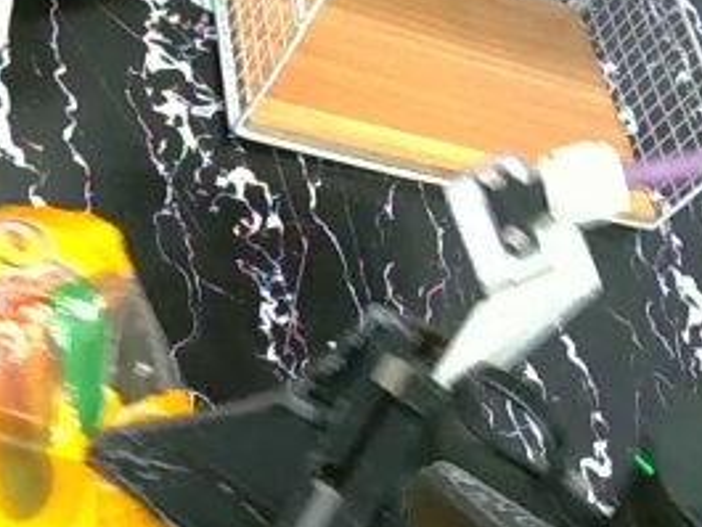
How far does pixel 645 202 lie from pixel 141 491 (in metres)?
0.458

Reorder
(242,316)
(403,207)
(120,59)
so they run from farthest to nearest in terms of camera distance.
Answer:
1. (403,207)
2. (120,59)
3. (242,316)

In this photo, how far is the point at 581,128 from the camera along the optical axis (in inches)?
28.17

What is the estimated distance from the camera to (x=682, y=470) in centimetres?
23.2

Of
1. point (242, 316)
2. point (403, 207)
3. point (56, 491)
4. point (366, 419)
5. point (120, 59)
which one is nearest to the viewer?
point (366, 419)

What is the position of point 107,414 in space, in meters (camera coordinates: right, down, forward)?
(-0.083, 0.051, 0.342)

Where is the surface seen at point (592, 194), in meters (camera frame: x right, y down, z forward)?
(0.066, -0.018, 0.303)

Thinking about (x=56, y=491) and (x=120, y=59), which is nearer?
(x=56, y=491)

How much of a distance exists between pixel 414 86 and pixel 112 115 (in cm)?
20.2

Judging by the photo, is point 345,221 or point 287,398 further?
point 345,221

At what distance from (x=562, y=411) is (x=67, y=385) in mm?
317

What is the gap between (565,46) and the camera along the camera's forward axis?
76.3 centimetres

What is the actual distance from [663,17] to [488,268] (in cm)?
64.8

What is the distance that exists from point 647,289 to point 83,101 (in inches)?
14.40

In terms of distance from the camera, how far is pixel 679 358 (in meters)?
0.650

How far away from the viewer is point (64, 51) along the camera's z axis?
20.99 inches

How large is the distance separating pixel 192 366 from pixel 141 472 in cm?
13.0

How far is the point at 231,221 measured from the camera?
20.73 inches

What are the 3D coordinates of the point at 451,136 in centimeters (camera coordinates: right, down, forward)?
(5.7, -7.4, 63.8)

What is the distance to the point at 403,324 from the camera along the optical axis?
0.313 m

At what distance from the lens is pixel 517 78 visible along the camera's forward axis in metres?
0.710

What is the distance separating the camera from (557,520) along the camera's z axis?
0.298 metres
